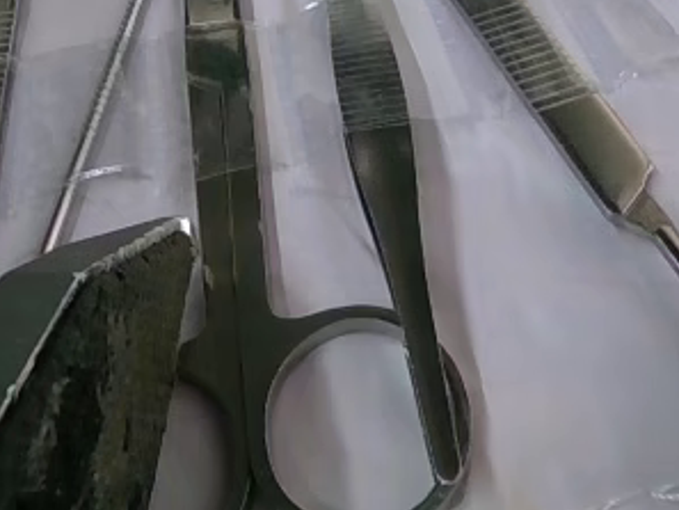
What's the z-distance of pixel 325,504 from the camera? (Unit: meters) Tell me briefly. Pixel 325,504 has a depth from the camera of 0.09 meters.
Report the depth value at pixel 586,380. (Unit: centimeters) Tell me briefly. The z-distance from the camera to pixel 586,380 is 9 centimeters.
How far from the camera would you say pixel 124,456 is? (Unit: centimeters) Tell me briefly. The camera is separated from pixel 124,456 by 9 centimeters.
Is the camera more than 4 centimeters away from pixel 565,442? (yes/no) Yes
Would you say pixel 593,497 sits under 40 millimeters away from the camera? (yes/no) No
